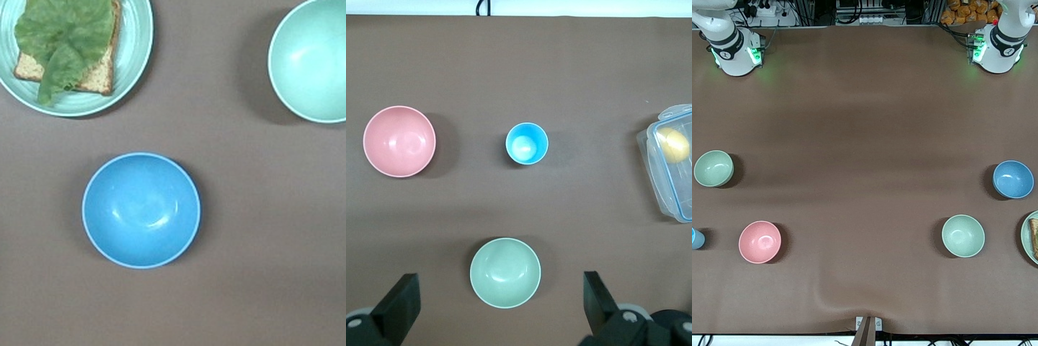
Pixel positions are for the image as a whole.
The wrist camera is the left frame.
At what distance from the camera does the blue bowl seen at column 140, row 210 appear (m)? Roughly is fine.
0.60
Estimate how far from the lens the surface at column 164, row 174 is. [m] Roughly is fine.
0.58
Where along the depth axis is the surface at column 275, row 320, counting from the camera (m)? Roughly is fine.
0.61
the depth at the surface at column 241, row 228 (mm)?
607
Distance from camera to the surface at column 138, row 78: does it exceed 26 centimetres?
yes
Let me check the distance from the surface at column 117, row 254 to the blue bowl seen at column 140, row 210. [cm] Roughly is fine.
7
